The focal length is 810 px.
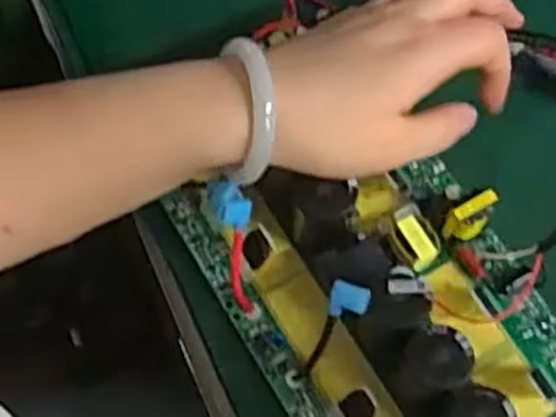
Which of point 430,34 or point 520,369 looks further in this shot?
point 520,369

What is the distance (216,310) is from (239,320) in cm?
2.2

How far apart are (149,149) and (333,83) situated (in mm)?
83

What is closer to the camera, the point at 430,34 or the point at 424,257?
the point at 430,34

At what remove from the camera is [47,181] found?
35.6cm

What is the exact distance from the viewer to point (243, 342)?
400mm

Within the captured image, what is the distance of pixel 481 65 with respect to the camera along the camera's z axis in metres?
0.38

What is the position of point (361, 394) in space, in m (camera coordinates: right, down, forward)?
(0.038, 0.084, 0.366)

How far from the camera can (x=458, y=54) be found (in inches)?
14.24

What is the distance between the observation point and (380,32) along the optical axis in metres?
0.36

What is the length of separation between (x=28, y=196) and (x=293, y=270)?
135mm

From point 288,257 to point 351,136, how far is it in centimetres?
9.1

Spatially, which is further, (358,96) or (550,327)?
(550,327)

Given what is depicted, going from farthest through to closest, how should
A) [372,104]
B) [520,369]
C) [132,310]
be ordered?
[132,310], [520,369], [372,104]

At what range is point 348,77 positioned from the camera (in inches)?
13.69

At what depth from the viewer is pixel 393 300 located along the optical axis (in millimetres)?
355

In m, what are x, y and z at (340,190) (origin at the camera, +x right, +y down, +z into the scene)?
(0.029, -0.008, 0.374)

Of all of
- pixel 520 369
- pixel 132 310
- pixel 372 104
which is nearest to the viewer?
pixel 372 104

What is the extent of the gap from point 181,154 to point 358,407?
138mm

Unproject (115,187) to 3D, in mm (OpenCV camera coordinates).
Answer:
(-72, -9, 358)

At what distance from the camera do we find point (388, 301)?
0.36m

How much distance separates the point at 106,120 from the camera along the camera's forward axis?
0.35 m

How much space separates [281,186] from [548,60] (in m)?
0.16
